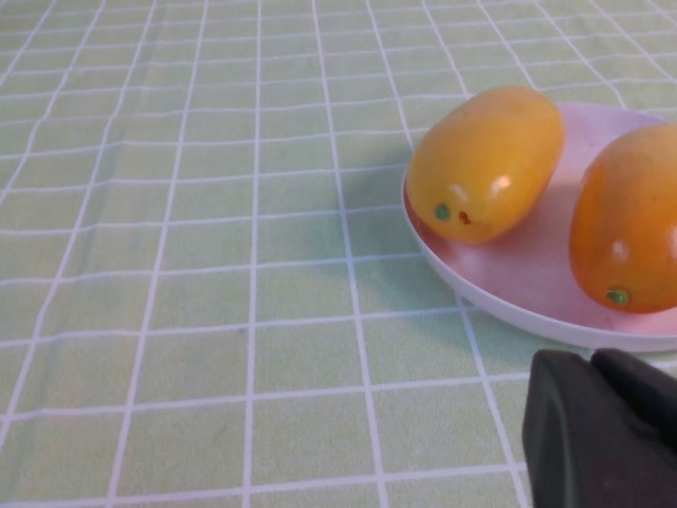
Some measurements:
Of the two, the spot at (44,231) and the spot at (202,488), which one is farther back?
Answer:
the spot at (44,231)
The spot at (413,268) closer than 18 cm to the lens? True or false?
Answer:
false
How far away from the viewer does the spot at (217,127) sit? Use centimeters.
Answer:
41.6 cm
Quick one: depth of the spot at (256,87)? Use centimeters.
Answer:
45.5 cm
